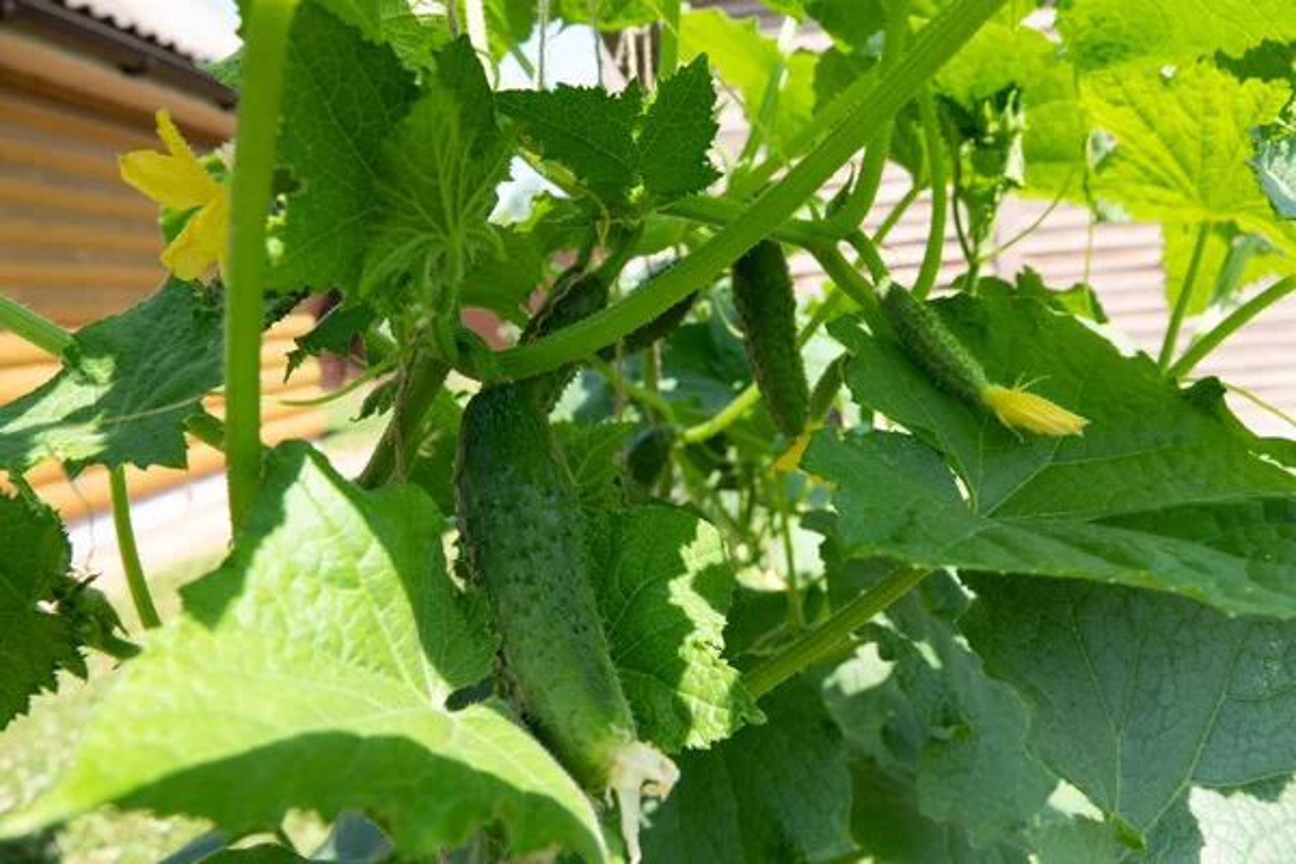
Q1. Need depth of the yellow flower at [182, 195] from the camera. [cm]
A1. It's roughly 39 cm from the lens.

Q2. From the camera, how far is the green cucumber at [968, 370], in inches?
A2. I'd say 17 in.

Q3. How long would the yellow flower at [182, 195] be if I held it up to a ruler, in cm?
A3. It measures roughly 4 cm.

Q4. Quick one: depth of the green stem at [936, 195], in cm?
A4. Somewhere near 51 cm.

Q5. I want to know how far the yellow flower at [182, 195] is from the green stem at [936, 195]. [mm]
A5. Around 224 mm, point to point.

